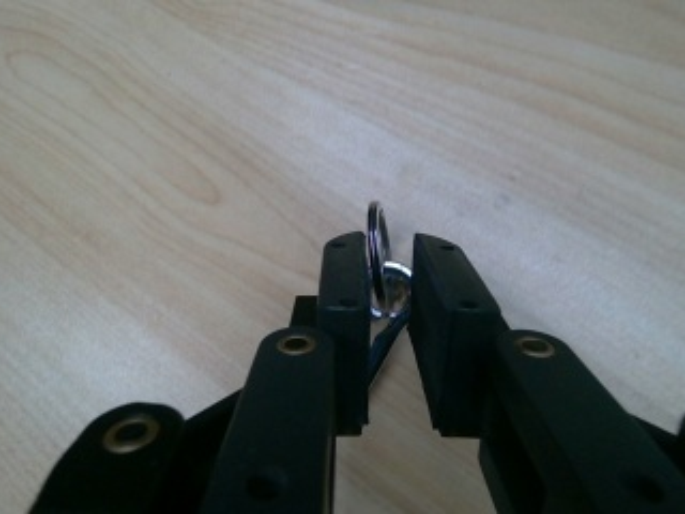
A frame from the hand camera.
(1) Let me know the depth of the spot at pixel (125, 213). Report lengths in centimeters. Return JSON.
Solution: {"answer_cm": 14.6}
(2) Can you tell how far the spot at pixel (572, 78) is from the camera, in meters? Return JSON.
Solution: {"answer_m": 0.147}
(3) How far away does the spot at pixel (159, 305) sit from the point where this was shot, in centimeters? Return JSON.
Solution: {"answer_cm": 13.6}
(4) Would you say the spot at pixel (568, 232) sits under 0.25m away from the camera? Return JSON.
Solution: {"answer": true}
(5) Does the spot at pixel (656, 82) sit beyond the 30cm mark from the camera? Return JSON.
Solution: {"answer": false}
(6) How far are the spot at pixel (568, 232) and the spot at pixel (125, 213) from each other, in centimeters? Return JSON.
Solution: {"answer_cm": 13.4}
